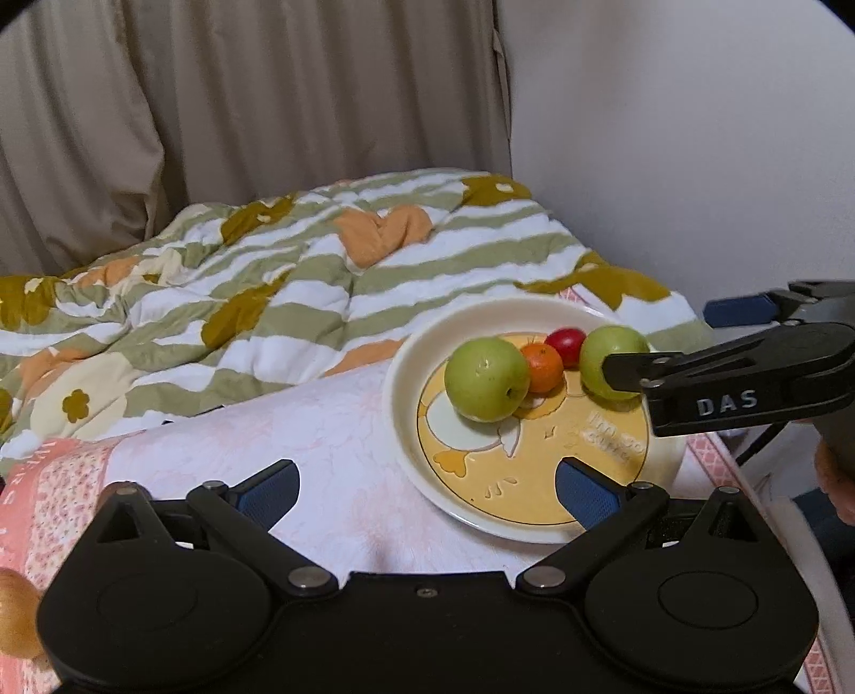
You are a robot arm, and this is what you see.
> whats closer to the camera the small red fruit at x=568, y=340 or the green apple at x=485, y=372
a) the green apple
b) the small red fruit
a
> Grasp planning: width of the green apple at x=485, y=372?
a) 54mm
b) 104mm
a
